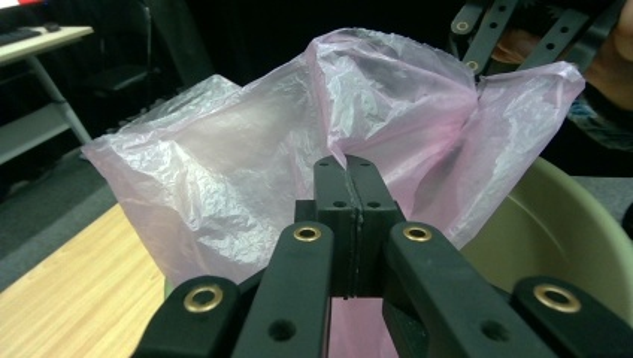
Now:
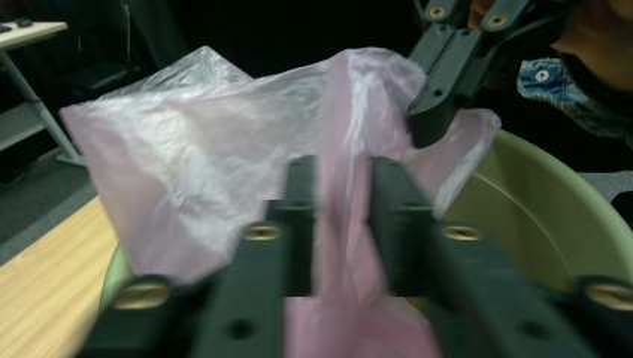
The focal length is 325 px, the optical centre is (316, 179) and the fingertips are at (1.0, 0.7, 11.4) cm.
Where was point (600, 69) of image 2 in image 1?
[609, 92]
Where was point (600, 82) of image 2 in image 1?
[610, 102]
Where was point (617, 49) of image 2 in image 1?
[620, 80]
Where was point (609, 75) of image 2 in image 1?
[616, 97]
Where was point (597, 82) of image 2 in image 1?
[607, 102]
